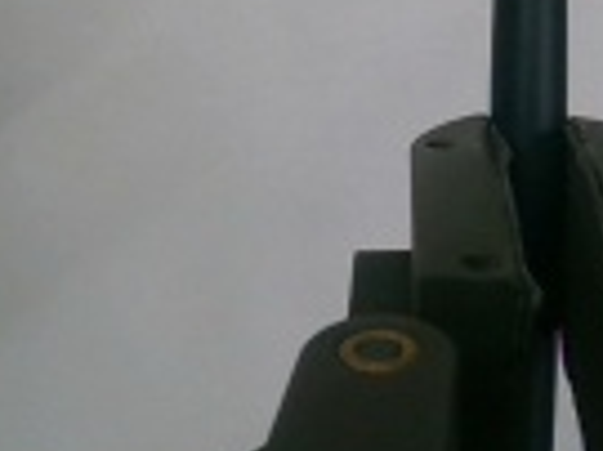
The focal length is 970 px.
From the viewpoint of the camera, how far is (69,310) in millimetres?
177

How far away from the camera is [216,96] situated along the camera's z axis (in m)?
0.182

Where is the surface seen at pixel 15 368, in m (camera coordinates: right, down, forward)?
(-0.048, 0.024, 0.175)

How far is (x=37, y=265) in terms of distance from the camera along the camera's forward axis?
0.581 ft

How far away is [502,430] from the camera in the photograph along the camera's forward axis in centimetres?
7.7

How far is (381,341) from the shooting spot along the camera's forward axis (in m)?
0.076

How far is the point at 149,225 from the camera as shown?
0.586 ft

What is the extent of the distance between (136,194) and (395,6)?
60mm

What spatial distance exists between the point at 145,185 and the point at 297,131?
0.029 metres

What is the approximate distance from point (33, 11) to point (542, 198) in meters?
0.121

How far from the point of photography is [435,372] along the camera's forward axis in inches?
2.80

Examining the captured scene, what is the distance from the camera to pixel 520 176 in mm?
90

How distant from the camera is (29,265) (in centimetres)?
17.7

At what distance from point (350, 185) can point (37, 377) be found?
0.209 feet

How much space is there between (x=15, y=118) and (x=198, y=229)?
3.8 cm

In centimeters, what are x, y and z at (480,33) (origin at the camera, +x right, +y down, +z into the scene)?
(3.5, -3.7, 18.5)

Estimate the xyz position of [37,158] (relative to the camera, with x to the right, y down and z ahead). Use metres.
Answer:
(-0.046, -0.012, 0.179)

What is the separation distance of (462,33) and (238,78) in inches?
1.72
